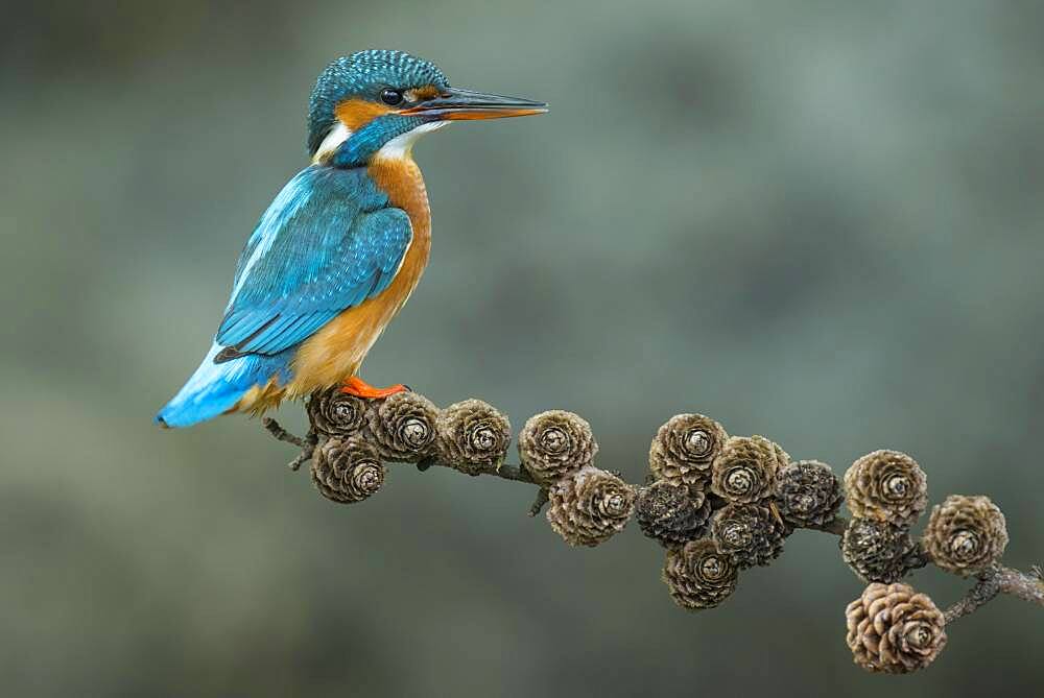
(1) Judging by the image, how wide do you think the brown pine cone at pixel (894, 629) is in cm? A rough figure will do. Digits only.
Solution: 3
(2) How much is the distance from the brown pine cone at pixel (894, 629) to the branch at pixel (695, 504) in cm? A rough figure will do. Digits only.
Solution: 7
(3) Give me the range from the camera to the branch at pixel (695, 504). Use cm. A rough figure will do. Digits only.
Solution: 55
